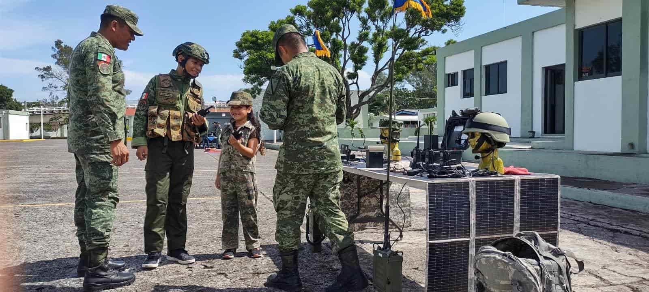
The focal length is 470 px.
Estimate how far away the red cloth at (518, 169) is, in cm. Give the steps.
Endpoints: (504, 172), (530, 172)
True span ≈ 18.9 cm
Span in the image = 530 - 504 = 26 px
Distance = focal length * true span / span in the image = 470 * 18.9 / 26 = 341.7 cm
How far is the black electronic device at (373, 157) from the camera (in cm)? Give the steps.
Endpoints: (375, 145), (375, 168)
True span ≈ 19.4 cm
Span in the image = 168 - 145 = 23 px
Distance = focal length * true span / span in the image = 470 * 19.4 / 23 = 396.4 cm
